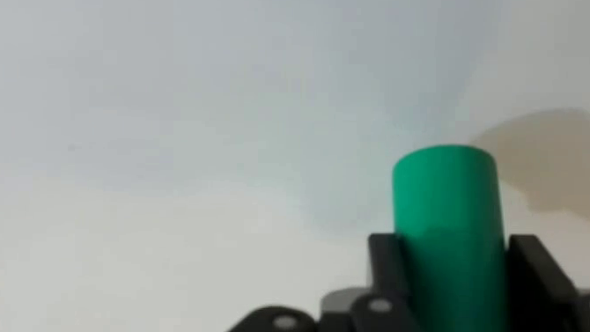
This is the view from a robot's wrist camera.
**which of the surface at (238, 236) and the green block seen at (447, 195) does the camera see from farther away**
It's the surface at (238, 236).

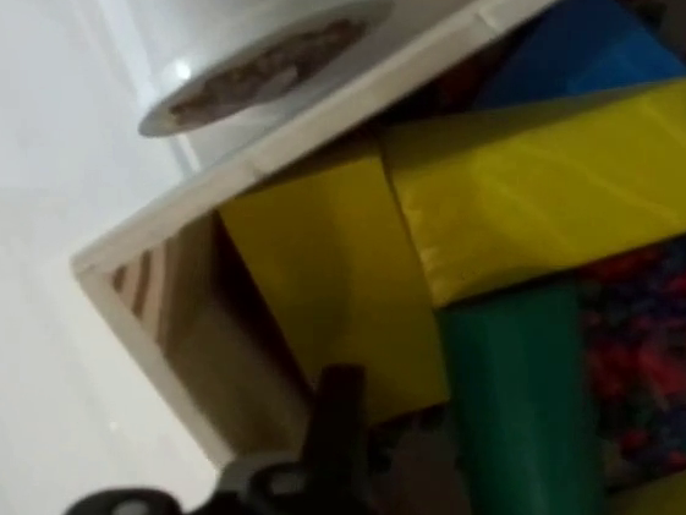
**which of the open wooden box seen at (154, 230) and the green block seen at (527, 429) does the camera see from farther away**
It's the green block.

